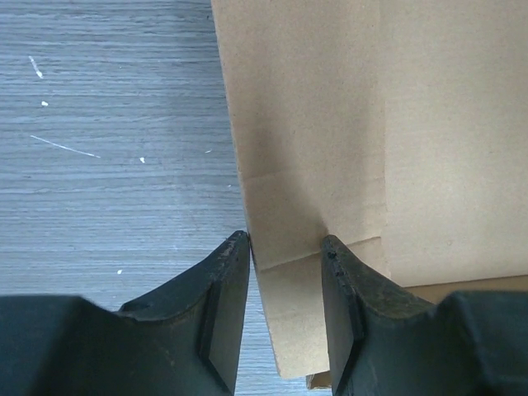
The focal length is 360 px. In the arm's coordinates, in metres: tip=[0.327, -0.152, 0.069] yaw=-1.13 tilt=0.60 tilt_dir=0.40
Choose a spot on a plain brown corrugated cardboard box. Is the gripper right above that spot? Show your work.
Plain brown corrugated cardboard box: pixel (436, 115)
Where the gripper would land: (282, 242)
Gap right in the picture ≈ 0.082 m
Gap up in the picture ≈ 0.049 m
Picture right, in the arm's axes = (cos(yaw), sin(yaw)) = (cos(-1.13), sin(-1.13)) = (0.427, -0.904)
Picture up, in the arm's axes = (-sin(yaw), cos(yaw)) = (0.904, 0.427)
Move = gap right × picture right + gap up × picture up = 0.082 × (0.427, -0.904) + 0.049 × (0.904, 0.427) = (0.079, -0.053) m
New position = tip + move = (0.327, -0.152) + (0.079, -0.053) = (0.406, -0.205) m
Length of the move = √(0.079² + (-0.053)²) = 0.095 m
Lined up (within 0.02 m)? 0.095 ≥ 0.02, so no
